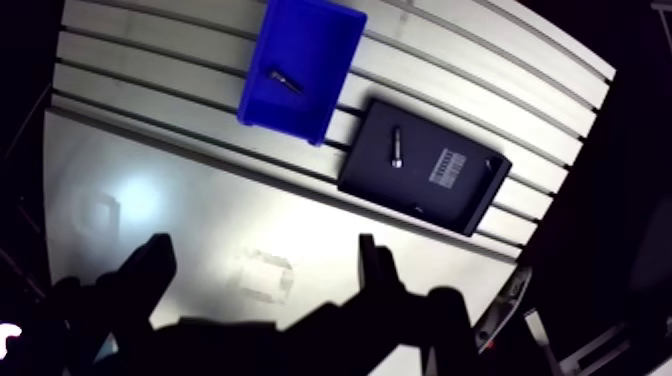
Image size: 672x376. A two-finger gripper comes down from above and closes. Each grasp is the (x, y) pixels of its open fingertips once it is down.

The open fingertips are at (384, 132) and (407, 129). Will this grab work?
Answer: Yes

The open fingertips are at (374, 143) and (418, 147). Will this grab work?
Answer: Yes

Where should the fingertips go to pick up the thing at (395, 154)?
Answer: [[383, 146], [408, 145]]

